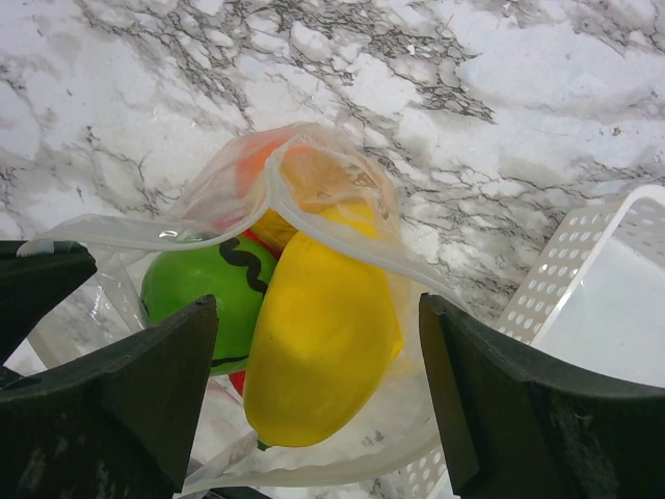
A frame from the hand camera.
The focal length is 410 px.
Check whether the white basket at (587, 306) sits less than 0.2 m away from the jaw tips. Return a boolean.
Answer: False
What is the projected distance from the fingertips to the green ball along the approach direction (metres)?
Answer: 0.04
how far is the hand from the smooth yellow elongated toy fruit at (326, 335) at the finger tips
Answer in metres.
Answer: 0.02
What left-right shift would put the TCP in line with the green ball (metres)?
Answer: 0.04 to the left
